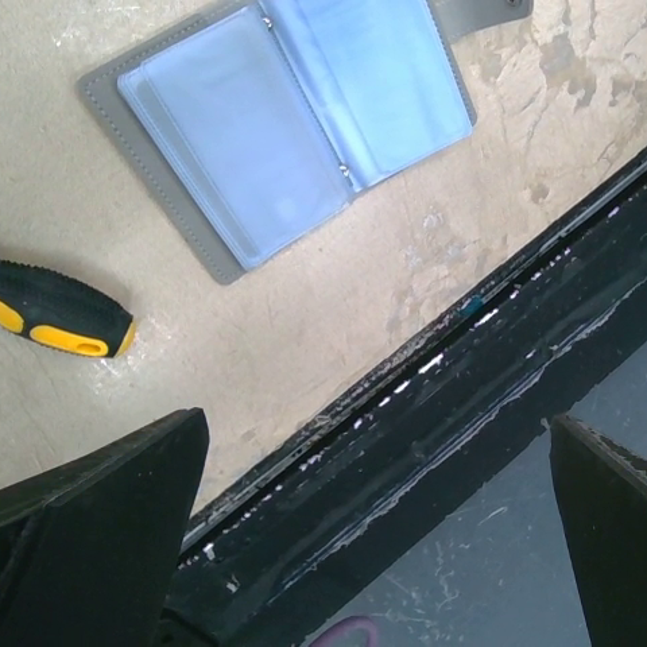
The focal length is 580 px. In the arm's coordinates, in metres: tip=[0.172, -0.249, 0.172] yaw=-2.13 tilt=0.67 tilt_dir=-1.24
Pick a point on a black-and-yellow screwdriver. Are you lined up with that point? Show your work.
Black-and-yellow screwdriver: pixel (38, 302)
Spot straight below the gripper: (240, 279)
Offset right in the image ≈ -0.084 m
Offset up in the image ≈ 0.006 m (as if seen from straight overhead; perspective puts the point's pixel below the landing spot)
Image right, in the arm's axes = (cos(yaw), sin(yaw)) = (cos(-2.13), sin(-2.13)) = (-0.531, -0.848)
Image up, in the arm's axes = (-sin(yaw), cos(yaw)) = (0.848, -0.531)
Move = offset right × image right + offset up × image up = -0.084 × (-0.531, -0.848) + 0.006 × (0.848, -0.531) = (0.050, 0.068) m
Target = tip + move = (0.172, -0.249) + (0.050, 0.068) = (0.222, -0.181) m
Length of the move = √(0.050² + 0.068²) = 0.084 m
Lined up (within 0.02 m)? 0.084 ≥ 0.02, so no
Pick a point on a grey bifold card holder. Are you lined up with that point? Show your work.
Grey bifold card holder: pixel (285, 100)
Spot straight below the gripper: (240, 279)
Offset right in the image ≈ 0.023 m
Offset up in the image ≈ 0.082 m
Image right, in the arm's axes = (cos(yaw), sin(yaw)) = (cos(-2.13), sin(-2.13)) = (-0.531, -0.848)
Image up, in the arm's axes = (-sin(yaw), cos(yaw)) = (0.848, -0.531)
Move = offset right × image right + offset up × image up = 0.023 × (-0.531, -0.848) + 0.082 × (0.848, -0.531) = (0.057, -0.063) m
Target = tip + move = (0.172, -0.249) + (0.057, -0.063) = (0.229, -0.312) m
Length of the move = √(0.057² + (-0.063)²) = 0.085 m
Lined up (within 0.02 m)? 0.085 ≥ 0.02, so no
